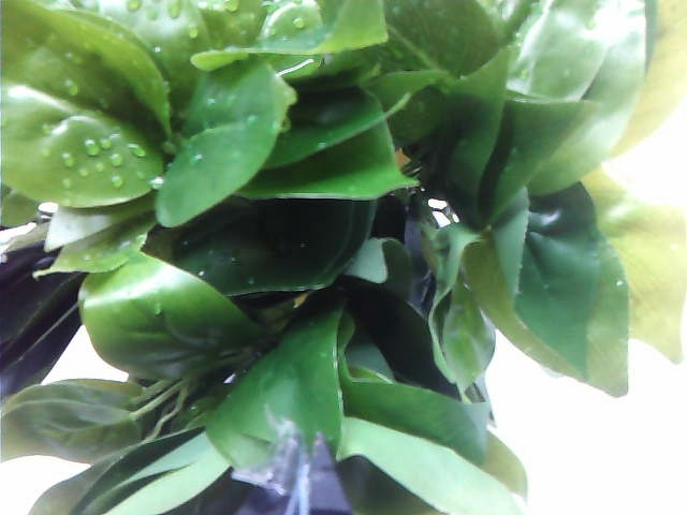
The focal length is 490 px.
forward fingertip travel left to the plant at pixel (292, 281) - 0.05 meters
